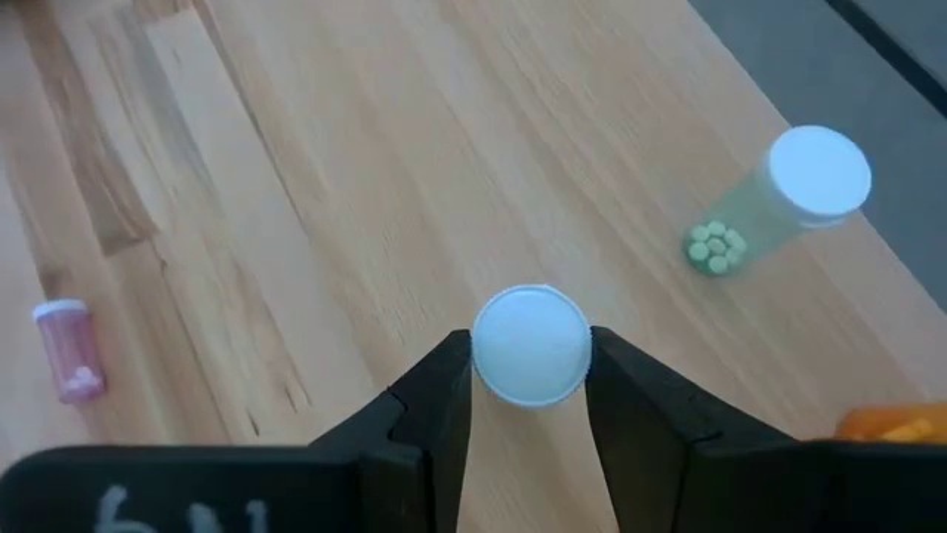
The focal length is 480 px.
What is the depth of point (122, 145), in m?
0.360
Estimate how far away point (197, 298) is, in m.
0.325
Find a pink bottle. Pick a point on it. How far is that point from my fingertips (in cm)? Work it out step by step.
Where the fingertips would meet: at (526, 351), depth: about 10.9 cm
Pink bottle: at (61, 316), depth: about 30.2 cm
Ahead = object depth - fingertip depth = 30.2 - 10.9 = 19.3 cm
Right of the fingertips: about -27.6 cm
Down from the fingertips: about 1.1 cm
Total distance = sqrt(ahead^2 + right^2 + down^2) = sqrt(19.3^2 + (-27.6)^2 + 1.1^2) = 33.7 cm
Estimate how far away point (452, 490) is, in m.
0.085
